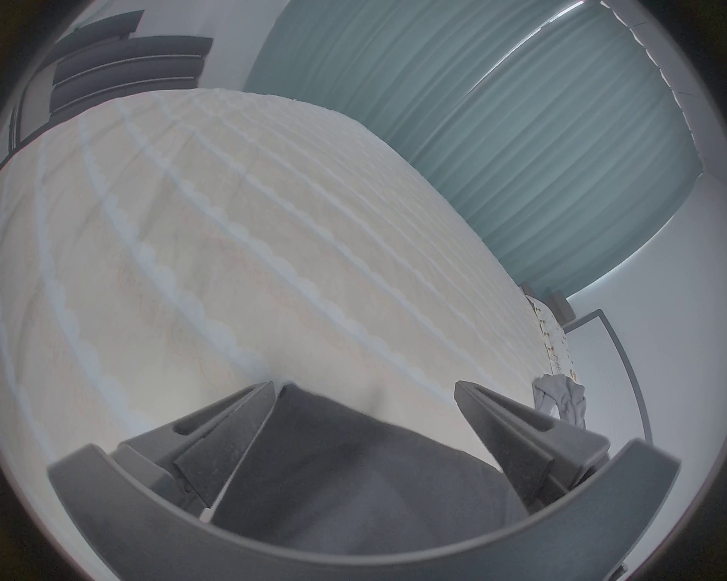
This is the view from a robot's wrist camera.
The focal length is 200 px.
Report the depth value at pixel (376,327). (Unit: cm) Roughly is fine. 20 cm
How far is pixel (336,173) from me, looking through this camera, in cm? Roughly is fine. 33 cm
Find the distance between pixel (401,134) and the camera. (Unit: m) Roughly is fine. 1.02 m
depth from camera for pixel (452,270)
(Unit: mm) 410 mm
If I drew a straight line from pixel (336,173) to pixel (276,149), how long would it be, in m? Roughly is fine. 0.11 m
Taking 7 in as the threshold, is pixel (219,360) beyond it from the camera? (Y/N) N
